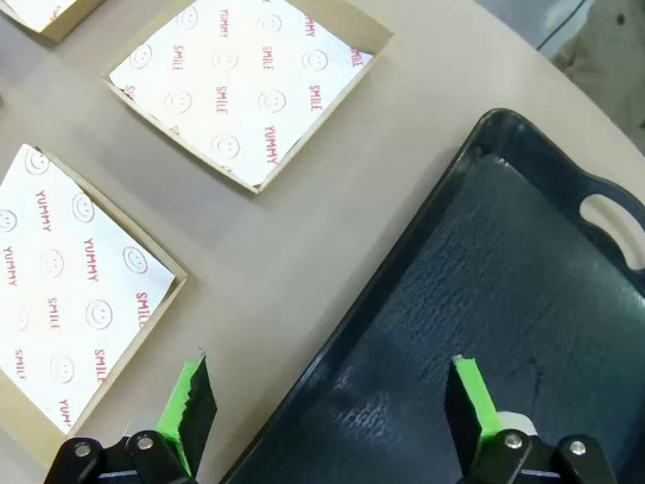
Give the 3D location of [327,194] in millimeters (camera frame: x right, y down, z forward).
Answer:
(3, -29, 262)

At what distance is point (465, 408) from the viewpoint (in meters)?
0.11

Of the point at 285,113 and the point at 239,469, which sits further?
the point at 285,113

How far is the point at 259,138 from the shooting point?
0.862 feet

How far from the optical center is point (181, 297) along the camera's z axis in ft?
0.79

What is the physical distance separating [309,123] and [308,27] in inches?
3.09

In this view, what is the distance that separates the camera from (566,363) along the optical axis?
26.0 centimetres

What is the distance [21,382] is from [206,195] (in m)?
0.17

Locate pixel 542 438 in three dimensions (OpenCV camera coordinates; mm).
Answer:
(151, 134, 248)

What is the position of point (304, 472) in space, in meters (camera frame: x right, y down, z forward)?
(-0.011, 0.133, 0.225)

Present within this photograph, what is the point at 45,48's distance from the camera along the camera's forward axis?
0.839ft

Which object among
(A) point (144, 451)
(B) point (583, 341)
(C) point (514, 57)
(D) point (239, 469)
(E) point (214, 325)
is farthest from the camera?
(C) point (514, 57)

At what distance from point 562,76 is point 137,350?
0.38m

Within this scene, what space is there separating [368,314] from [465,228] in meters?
0.09

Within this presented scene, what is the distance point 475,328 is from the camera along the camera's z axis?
10.05 inches

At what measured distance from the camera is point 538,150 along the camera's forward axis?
0.27 meters

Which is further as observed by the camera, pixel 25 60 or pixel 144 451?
pixel 25 60

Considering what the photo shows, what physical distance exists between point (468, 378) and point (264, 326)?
0.15 m

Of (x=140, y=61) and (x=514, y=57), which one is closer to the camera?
(x=140, y=61)

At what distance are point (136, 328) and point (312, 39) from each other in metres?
0.22

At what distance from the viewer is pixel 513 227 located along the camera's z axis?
273mm

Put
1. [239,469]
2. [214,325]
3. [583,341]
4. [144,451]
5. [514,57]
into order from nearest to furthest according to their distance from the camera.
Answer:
[144,451] → [239,469] → [214,325] → [583,341] → [514,57]

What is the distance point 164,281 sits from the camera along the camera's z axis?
0.756 ft
